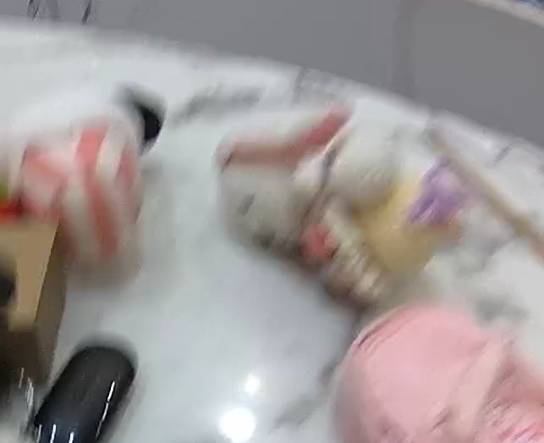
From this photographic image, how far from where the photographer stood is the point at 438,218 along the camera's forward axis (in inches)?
11.33

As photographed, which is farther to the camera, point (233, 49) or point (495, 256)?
point (233, 49)

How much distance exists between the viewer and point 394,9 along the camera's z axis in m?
1.29

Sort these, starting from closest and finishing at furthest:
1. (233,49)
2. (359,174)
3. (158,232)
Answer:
(359,174) → (158,232) → (233,49)

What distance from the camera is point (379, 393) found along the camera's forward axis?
0.24 meters

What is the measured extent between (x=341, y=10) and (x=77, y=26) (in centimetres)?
62.8

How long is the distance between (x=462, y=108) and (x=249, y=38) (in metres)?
0.50

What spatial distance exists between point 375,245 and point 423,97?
1177mm

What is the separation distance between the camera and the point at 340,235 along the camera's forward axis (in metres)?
0.29

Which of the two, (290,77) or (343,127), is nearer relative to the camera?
(343,127)

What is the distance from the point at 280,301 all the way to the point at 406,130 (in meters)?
0.22

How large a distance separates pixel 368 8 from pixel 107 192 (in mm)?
1160

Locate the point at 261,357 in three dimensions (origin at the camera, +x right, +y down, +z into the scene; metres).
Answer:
(-0.004, 0.061, 0.285)

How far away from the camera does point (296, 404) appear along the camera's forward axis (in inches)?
10.54

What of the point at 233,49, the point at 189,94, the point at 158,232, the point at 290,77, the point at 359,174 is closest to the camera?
the point at 359,174

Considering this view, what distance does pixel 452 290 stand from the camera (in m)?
0.34

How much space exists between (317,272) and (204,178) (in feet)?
0.32

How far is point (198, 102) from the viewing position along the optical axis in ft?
1.50

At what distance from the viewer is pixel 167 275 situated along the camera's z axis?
0.32 meters

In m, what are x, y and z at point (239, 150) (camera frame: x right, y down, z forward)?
(-0.015, -0.036, 0.319)

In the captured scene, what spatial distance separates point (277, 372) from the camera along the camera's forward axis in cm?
27.9

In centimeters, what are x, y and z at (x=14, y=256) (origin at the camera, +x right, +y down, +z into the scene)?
(-10.5, 1.2, 24.6)
